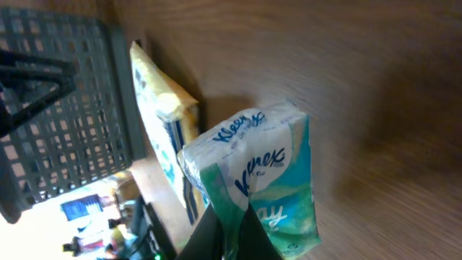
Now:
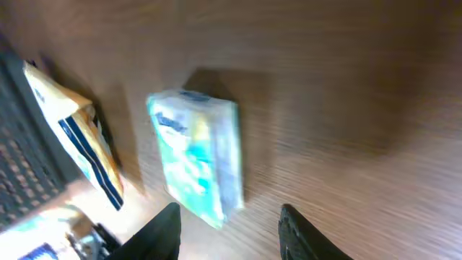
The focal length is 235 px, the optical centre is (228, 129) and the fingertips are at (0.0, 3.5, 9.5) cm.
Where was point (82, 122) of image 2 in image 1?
[187, 126]
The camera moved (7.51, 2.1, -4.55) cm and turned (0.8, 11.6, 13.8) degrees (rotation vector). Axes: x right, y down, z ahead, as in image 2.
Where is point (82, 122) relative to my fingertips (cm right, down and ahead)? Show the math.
In image 1: (187, 126)
Lens distortion: small
Without the rotation = (187, 126) rotated by (-0.8, -11.6, -13.8) degrees = (137, 146)
Parallax in x = 137 − 82 = 55 px
Pixels from centre = 137 − 228 = -91 px
Depth = (focal length × move right − pixels from centre × move ahead) ÷ parallax = (235 × 7.51 − (-91) × (-4.55)) ÷ 55 = (1764.85 − 414.05) ÷ 55 = 1350.8 ÷ 55 = 24.6 cm
Right of the camera ≈ -15.5 cm
Down from the camera ≈ -0.7 cm
From the fingertips = (right, down, depth) − fingertips = (-15.5, -0.7, 24.6) − (0.0, 3.5, 9.5) = (-15.5, -4.2, 15.1) cm
Between the fingers? no
